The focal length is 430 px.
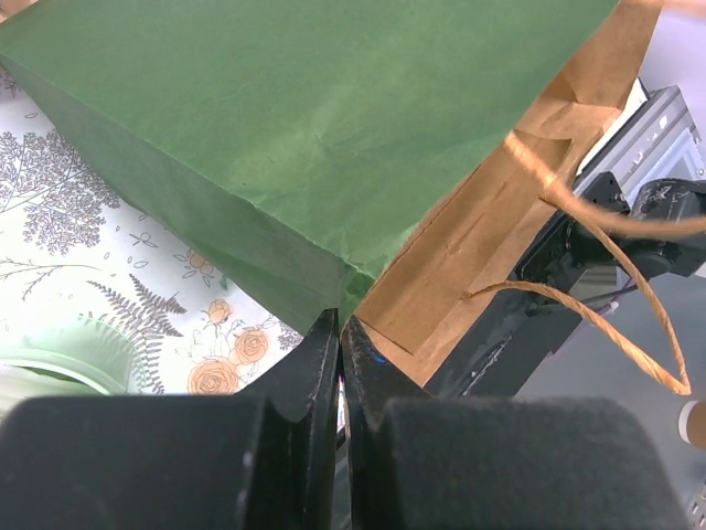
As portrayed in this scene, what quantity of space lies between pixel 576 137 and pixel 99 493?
0.902 ft

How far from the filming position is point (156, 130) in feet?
0.500

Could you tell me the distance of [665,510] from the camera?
0.028m

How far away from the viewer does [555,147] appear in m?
0.247

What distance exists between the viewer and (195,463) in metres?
0.030

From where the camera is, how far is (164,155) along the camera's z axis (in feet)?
0.480

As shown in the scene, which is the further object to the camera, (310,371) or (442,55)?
(442,55)

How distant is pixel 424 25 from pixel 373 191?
7.8 cm

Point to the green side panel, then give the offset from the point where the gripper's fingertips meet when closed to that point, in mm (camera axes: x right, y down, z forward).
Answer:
(288, 145), offset (-16, -56, -18)

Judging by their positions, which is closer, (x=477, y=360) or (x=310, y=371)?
(x=310, y=371)

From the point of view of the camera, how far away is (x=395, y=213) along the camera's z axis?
0.106 meters

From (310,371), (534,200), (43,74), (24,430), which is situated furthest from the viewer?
(534,200)

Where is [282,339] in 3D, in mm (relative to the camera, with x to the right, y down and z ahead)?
(-52, 60, 370)

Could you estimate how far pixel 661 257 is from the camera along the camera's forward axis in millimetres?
394

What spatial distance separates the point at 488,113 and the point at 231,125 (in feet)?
0.266

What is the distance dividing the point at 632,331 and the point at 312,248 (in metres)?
0.604

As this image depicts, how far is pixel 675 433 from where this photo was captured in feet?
1.978

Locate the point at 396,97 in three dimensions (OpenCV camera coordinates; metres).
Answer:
(0.016, -0.052, 0.131)
